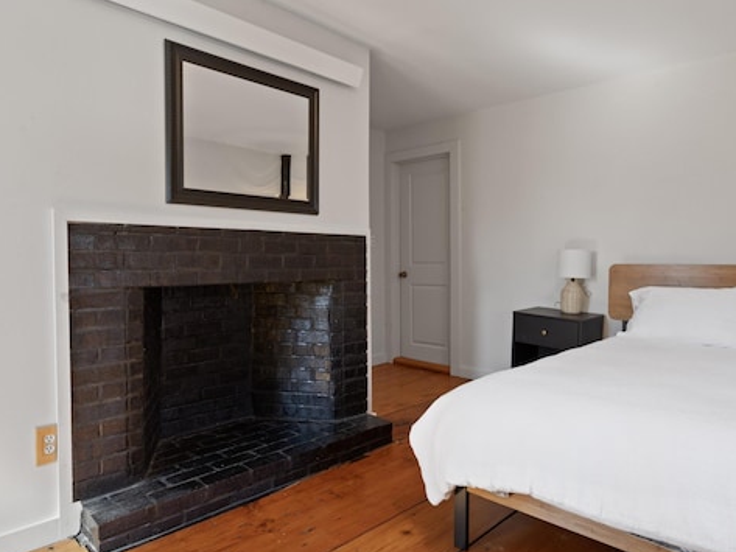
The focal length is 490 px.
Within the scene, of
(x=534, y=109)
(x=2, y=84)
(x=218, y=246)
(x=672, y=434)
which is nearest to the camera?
(x=672, y=434)

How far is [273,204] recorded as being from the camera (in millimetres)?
2456

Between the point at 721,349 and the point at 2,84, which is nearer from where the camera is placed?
the point at 2,84

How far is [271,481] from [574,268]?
2.44 metres

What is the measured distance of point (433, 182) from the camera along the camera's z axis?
4.62m

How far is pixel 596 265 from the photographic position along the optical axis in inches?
140

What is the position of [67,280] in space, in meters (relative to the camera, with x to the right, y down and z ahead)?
(-1.12, 0.02, 1.82)

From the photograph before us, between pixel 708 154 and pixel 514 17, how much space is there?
62.0 inches

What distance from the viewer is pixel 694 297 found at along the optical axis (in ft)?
8.89

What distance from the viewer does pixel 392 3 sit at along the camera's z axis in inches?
94.9

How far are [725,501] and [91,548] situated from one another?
78.4 inches

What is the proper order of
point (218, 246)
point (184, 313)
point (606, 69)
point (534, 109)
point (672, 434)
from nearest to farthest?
point (672, 434) → point (218, 246) → point (184, 313) → point (606, 69) → point (534, 109)

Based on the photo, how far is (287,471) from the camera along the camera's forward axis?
230 centimetres

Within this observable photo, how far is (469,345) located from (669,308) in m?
1.80

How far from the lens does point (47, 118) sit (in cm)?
177

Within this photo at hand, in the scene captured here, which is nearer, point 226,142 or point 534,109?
point 226,142

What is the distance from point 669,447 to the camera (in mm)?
1291

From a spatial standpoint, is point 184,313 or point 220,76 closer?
point 220,76

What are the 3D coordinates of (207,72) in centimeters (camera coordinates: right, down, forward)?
(-72, -92, 219)

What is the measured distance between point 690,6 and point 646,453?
2.29 m

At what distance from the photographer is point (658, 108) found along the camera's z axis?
324 cm

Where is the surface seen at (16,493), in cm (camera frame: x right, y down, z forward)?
(-125, 77, 175)

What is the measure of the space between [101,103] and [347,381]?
6.04 feet
